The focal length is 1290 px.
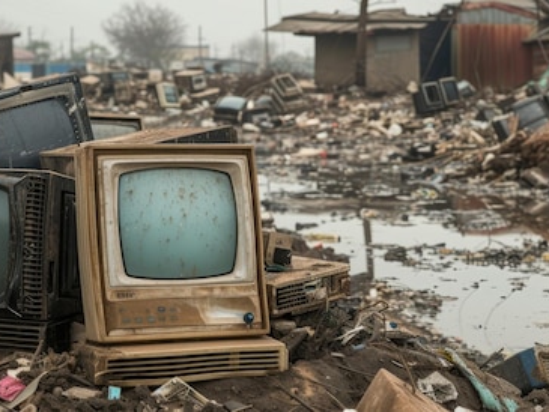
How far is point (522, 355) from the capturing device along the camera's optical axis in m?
5.66

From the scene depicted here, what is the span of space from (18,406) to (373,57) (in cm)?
2989

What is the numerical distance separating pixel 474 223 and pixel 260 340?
7.55 m

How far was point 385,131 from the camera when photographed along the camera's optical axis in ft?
76.9

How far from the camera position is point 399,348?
5.21 meters

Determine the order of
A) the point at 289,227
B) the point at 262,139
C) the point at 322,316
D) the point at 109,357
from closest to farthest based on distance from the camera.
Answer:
the point at 109,357
the point at 322,316
the point at 289,227
the point at 262,139

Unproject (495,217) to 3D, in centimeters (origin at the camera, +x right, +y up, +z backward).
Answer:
(209, -11, -1232)

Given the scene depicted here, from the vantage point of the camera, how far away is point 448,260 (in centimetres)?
964

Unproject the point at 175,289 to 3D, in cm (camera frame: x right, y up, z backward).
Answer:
(-34, -29, -444)

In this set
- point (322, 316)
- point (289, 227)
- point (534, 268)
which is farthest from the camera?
point (289, 227)

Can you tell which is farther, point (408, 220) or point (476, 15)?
point (476, 15)

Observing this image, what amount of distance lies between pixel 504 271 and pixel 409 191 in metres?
5.77

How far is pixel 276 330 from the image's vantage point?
4.94m

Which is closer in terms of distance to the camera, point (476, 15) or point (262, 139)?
point (262, 139)

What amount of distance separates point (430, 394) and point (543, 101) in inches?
565

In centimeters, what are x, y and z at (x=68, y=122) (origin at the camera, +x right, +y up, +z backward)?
(-96, 39, -594)

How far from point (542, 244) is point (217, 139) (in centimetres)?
553

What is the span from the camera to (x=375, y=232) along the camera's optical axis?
37.2 ft

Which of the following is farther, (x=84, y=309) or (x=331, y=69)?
(x=331, y=69)

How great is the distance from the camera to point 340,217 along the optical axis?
12534mm

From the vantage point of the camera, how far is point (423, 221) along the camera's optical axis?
12.1m

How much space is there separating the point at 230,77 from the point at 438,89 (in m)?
14.8

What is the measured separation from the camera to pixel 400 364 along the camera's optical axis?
4950 mm
